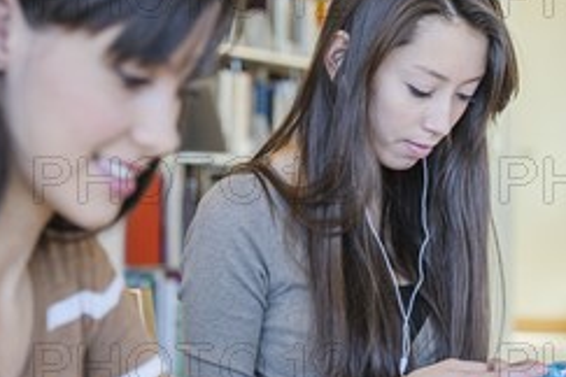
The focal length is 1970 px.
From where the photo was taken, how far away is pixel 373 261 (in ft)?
7.16

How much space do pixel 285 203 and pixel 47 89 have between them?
0.96 metres

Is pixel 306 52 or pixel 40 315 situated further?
pixel 306 52

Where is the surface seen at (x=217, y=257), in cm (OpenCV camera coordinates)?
(-7, 7, 211)

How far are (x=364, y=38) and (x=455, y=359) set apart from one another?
0.37m

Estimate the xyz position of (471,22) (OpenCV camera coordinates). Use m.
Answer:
(0.21, -0.18, 2.18)

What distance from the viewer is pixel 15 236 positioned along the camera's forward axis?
1.27m

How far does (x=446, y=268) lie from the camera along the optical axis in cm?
224

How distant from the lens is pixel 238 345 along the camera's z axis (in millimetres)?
2086

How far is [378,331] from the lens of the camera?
216cm

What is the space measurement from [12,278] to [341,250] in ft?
2.94

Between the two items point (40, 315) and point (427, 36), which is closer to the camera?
point (40, 315)

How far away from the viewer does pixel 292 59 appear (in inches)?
258

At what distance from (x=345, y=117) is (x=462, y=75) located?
135mm

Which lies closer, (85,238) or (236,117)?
(85,238)

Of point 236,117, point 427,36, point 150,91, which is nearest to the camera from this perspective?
point 150,91

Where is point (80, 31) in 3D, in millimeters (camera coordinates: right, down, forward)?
(-122, -94, 1186)

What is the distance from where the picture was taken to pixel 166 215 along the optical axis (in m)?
5.72

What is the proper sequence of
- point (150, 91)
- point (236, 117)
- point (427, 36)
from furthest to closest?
point (236, 117) > point (427, 36) > point (150, 91)

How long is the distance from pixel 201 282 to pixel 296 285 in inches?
4.1

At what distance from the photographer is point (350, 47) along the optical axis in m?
2.18

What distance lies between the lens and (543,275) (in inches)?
500
